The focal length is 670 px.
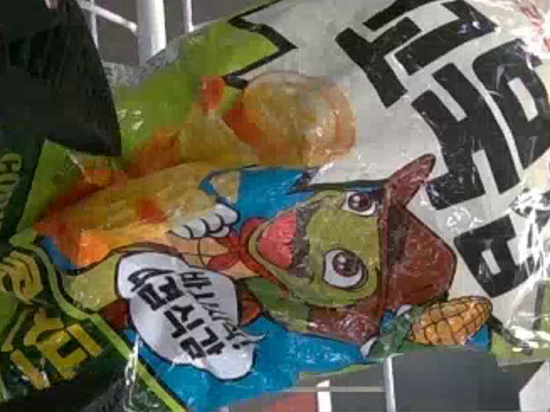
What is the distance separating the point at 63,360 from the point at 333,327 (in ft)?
0.26

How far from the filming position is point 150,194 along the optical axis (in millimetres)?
196

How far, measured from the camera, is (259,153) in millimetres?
201

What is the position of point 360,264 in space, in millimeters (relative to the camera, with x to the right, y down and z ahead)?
(26, 18, 197)

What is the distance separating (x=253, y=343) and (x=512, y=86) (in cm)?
11.8

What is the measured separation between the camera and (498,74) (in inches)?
8.36

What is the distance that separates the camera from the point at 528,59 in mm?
217

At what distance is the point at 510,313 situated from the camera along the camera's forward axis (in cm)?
22.3

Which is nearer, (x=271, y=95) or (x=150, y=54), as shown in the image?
(x=271, y=95)

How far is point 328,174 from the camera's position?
19.4 centimetres

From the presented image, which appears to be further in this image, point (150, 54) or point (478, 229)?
point (150, 54)

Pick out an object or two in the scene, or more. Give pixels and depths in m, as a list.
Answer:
- green snack bag [369, 165]: 0.196 m

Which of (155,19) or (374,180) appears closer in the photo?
(374,180)

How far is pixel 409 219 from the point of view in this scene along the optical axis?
0.20 metres

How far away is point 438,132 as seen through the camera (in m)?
0.20

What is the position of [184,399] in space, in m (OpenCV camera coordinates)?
(-0.028, 0.061, 0.207)

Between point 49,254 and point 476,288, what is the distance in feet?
0.43

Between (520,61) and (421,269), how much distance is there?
78mm
